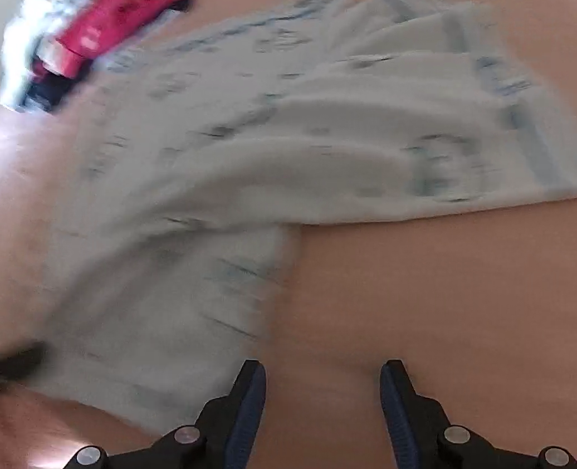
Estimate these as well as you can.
Q1. depth from camera for pixel (x=410, y=146)
I need it in cm. Say it as you would aloud.
A1. fourteen centimetres

Q2. From the camera, how far is pixel (x=87, y=309) (cm)? Say it as you would aloud.
A2. fourteen centimetres

Q3. How far away from the viewer does pixel (x=277, y=455) sit (cm)? Say it as you would aloud.
A3. ten centimetres

Q4. Let me know the depth of pixel (x=413, y=331). I need it in cm. Say it as you would aloud.
A4. ten centimetres

Q5. Between pixel (x=73, y=331) and pixel (x=453, y=45), which is further from where the shot was taken?
A5. pixel (x=453, y=45)

Q6. What's the z-distance of pixel (x=53, y=151) from the camera (cm)? Say it as you would aloud.
A6. twenty-six centimetres

Q7. Report the point-to-point distance between pixel (x=413, y=331) and pixel (x=73, y=331). I need it in cm. Say it as you would aloud.
A7. fifteen centimetres

Q8. Report the point-to-point distance between pixel (x=87, y=309) and pixel (x=453, y=45). I need it in cm. Say it as you would aloud.
A8. twenty-five centimetres

